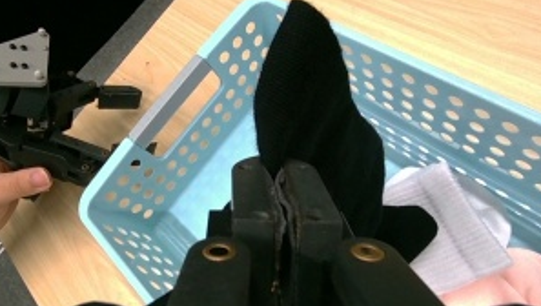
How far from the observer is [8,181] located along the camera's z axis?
11.48 inches

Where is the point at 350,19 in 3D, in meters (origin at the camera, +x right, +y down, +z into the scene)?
(0.070, -0.118, 0.359)

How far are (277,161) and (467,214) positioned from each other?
0.180m

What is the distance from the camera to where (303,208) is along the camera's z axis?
3.17 inches

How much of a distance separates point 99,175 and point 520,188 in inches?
10.94

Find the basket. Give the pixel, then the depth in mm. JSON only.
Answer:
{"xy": [434, 101], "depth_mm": 246}

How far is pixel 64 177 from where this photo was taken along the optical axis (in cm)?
30.3

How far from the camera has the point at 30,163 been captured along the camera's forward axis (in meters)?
0.294

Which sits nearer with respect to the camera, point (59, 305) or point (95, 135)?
point (59, 305)

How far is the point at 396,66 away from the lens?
9.61 inches

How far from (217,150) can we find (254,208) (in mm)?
266

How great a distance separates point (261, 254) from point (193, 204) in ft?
0.869

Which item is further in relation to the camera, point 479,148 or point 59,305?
point 59,305

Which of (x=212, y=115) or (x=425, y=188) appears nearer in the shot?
(x=425, y=188)

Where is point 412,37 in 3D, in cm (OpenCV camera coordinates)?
(11.4, -9.4, 33.4)

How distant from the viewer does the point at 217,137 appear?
33.6 centimetres

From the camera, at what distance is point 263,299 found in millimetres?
80

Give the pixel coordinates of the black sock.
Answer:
(314, 117)

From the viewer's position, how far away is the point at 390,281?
65mm
